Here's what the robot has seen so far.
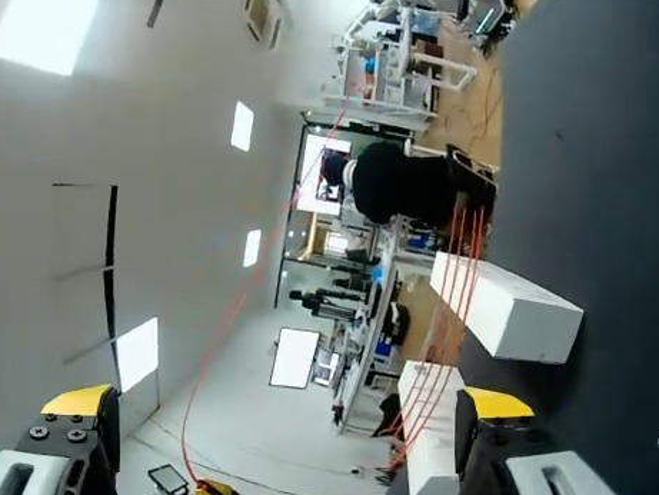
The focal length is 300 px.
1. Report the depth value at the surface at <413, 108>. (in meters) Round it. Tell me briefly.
It's 4.2 m away.
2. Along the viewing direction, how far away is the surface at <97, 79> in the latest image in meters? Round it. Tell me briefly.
The surface at <97, 79> in the latest image sits about 1.2 m away.
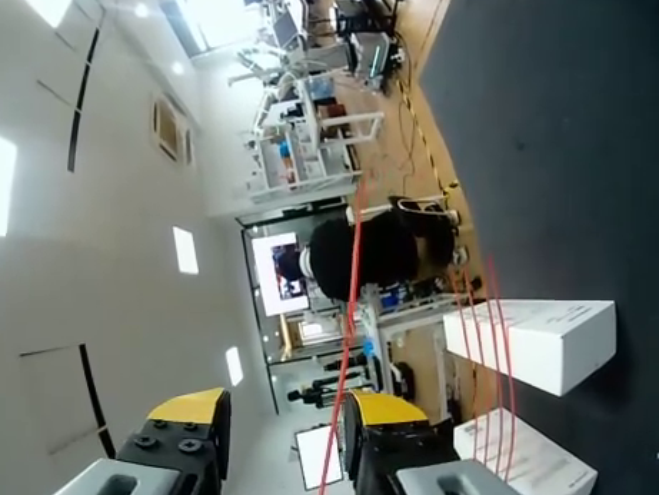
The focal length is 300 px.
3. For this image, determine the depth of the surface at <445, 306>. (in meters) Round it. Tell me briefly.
2.1 m, roughly.
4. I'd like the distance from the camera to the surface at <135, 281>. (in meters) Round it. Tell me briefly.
Depth: 2.3 m.
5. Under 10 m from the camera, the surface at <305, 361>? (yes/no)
Yes.
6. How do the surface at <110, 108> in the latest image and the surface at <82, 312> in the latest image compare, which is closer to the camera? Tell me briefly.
That's the surface at <82, 312> in the latest image.
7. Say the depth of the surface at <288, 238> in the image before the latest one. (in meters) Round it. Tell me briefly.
Roughly 5.4 m.
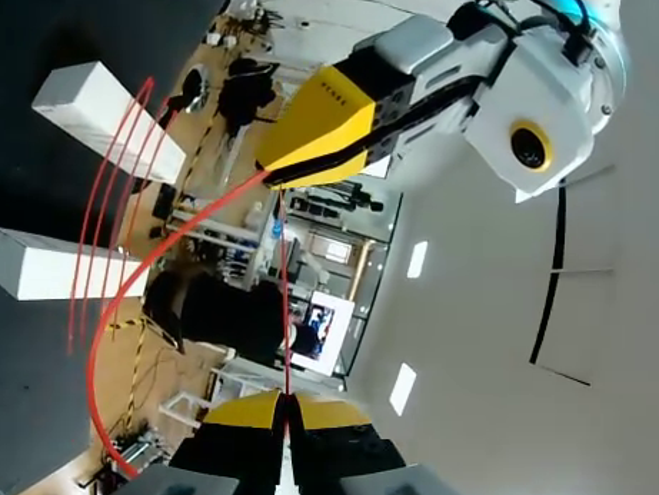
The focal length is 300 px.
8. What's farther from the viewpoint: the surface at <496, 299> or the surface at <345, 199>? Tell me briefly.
The surface at <345, 199>, it's more distant.
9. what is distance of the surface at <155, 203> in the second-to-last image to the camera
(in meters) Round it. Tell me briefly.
Looks like 2.9 m.
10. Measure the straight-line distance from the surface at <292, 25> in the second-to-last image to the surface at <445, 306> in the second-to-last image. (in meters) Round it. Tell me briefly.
About 2.4 m apart.
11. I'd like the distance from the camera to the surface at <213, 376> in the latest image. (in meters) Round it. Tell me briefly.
I'd say 4.1 m.
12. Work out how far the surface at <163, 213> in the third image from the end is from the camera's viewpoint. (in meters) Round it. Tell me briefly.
Maybe 2.4 m.
